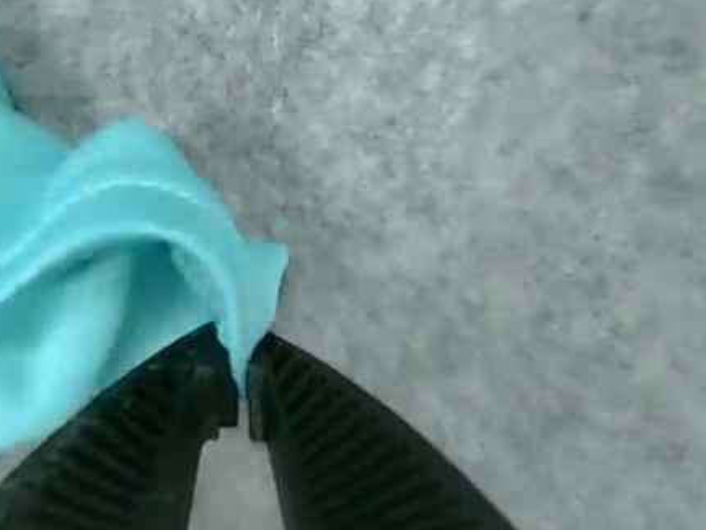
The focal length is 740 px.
Operator: closest to cam between the surface at (157, 494) and the surface at (486, 269)?
Robot: The surface at (157, 494).
Operator: How far away from the viewer does the surface at (387, 64) sit in cm? Round it. Don't use digits.
Robot: Fourteen centimetres.
Operator: Depth-wise, the surface at (220, 113) or the surface at (525, 181): which comes first?
Robot: The surface at (220, 113).
Operator: please estimate depth for the surface at (52, 260)
I need it in cm. Round it. Don't use digits.
Robot: Eleven centimetres.
Operator: I'd like the distance from the camera to the surface at (553, 51). I need it in cm. Round it. Don't use digits.
Robot: Fifteen centimetres.
